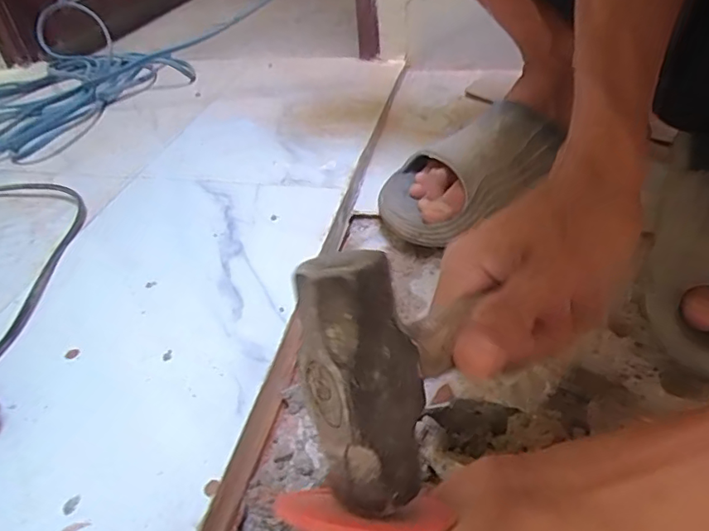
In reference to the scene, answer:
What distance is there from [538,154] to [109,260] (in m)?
0.407

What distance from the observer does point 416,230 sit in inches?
18.79

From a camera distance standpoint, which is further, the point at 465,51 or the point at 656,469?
the point at 465,51

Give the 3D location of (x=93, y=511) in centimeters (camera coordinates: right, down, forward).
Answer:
(-15.0, 14.1, 29.6)

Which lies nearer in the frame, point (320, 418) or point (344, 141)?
point (320, 418)

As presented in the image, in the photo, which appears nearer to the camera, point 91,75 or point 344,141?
point 344,141

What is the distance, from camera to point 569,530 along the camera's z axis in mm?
196

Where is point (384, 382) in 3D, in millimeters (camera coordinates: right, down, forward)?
(11, 44, 200)

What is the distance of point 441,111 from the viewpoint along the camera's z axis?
2.326 ft

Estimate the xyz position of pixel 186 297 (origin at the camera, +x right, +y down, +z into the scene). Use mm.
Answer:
(-139, 26, 432)

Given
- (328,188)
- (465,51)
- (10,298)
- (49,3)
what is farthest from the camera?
(49,3)

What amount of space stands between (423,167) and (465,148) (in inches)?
2.22

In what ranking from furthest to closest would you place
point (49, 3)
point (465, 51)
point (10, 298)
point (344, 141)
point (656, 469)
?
1. point (49, 3)
2. point (465, 51)
3. point (344, 141)
4. point (10, 298)
5. point (656, 469)

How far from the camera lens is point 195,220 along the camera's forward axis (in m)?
0.516

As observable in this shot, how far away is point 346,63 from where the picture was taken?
815 millimetres

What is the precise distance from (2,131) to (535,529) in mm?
780

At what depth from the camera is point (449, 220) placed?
472mm

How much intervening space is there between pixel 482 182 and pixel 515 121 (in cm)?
7.0

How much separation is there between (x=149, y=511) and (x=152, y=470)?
0.084 ft

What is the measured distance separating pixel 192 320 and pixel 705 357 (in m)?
0.372

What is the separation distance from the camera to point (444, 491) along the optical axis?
8.80 inches

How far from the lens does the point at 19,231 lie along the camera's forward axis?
1.708ft

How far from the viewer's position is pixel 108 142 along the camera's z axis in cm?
67.2
